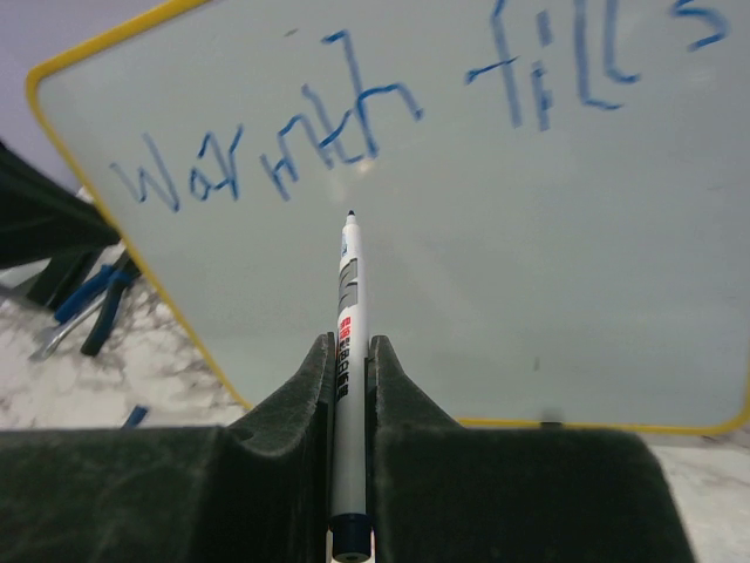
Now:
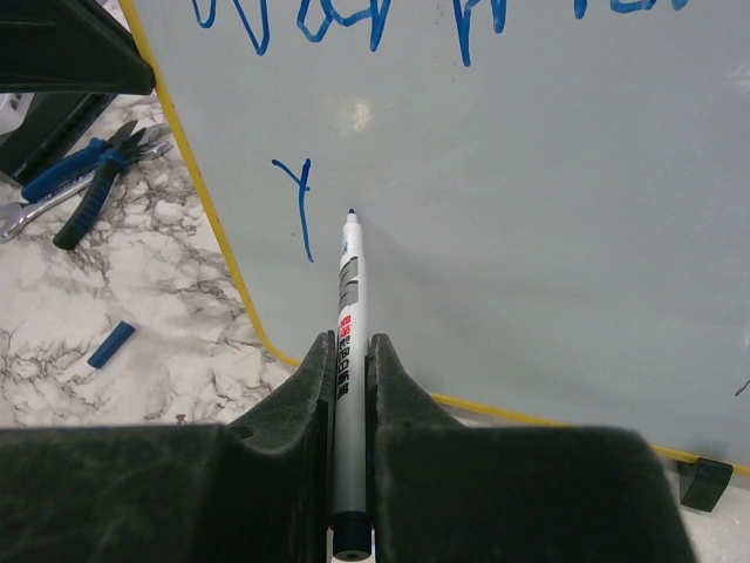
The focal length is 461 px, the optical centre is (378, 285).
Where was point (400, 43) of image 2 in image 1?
[249, 191]
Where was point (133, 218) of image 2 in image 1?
[139, 322]
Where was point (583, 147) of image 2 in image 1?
[365, 230]
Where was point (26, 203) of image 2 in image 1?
[57, 325]
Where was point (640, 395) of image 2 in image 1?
[484, 382]
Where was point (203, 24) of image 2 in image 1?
[142, 196]
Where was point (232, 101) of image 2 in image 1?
[170, 237]
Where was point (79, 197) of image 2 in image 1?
[97, 313]
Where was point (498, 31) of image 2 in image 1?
[295, 177]
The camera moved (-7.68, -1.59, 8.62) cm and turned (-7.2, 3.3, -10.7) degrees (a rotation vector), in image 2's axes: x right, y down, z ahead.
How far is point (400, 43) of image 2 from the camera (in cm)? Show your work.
Same point in image 1: (249, 191)
Lens distortion: small
Without the rotation = (249, 191) rotated by (7.2, -3.3, 10.7) degrees = (241, 100)
Disparity in x = 241 − 400 = -159 px
Pixels from centre = 241 − 378 = -137 px
Depth = (focal length × move right − pixels from centre × move ahead) ÷ disparity = (461 × (-7.68) − (-137) × 8.62) ÷ (-159) = (-3540.48 − (-1180.94)) ÷ (-159) = -2359.54 ÷ (-159) = 14.8 cm
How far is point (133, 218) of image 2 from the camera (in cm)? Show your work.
Same point in image 1: (139, 322)
Lens distortion: small
Without the rotation = (139, 322) rotated by (7.2, -3.3, 10.7) degrees = (106, 215)
Disparity in x = 106 − 133 = -27 px
Pixels from centre = 106 − 378 = -272 px
Depth = (focal length × move right − pixels from centre × move ahead) ÷ disparity = (461 × (-7.68) − (-272) × 8.62) ÷ (-27) = (-3540.48 − (-2344.64)) ÷ (-27) = -1195.84 ÷ (-27) = 44.3 cm
